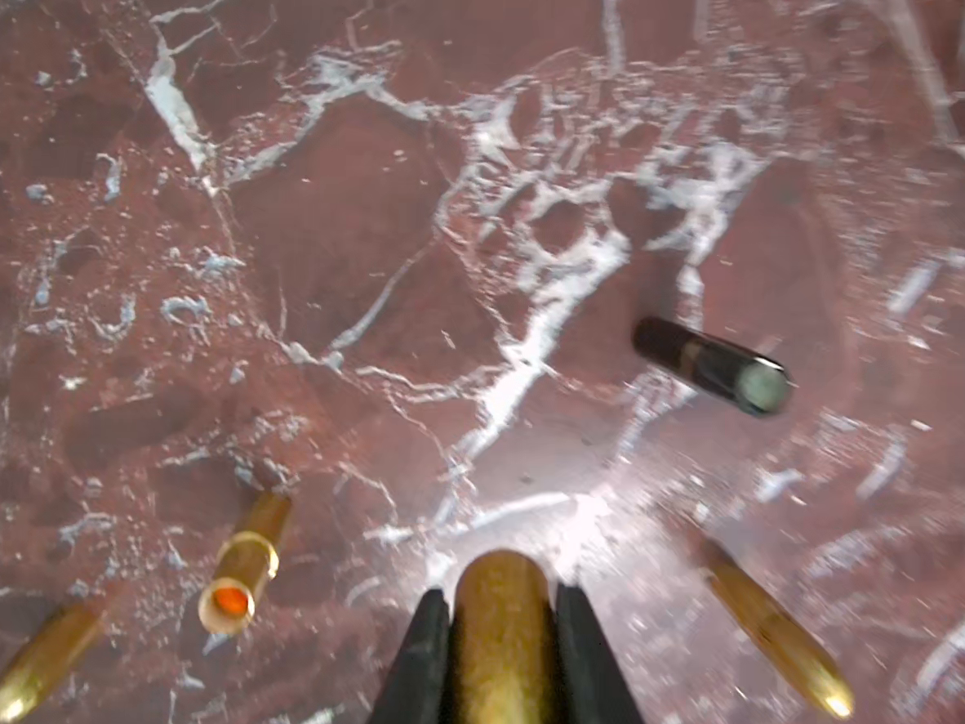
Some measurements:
(1) Estimate the actual length of the open lipstick at column 240, row 565. Give it in centimeters. Digits only.
Solution: 5.7
(2) i wonder if the open lipstick at column 240, row 565 is wider than 5cm
Solution: no
